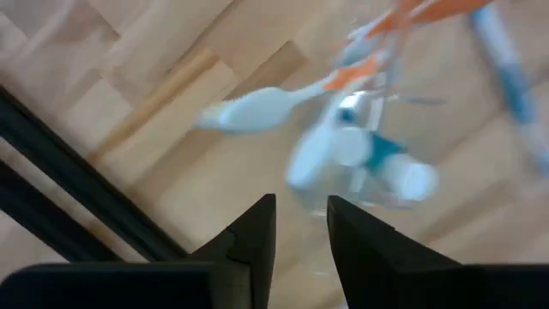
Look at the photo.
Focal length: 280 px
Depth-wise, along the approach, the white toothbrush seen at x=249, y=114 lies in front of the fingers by 133 millimeters.
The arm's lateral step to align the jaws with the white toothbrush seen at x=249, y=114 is 34 millimeters left.
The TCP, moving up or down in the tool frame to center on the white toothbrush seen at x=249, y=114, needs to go 10 millimeters up.
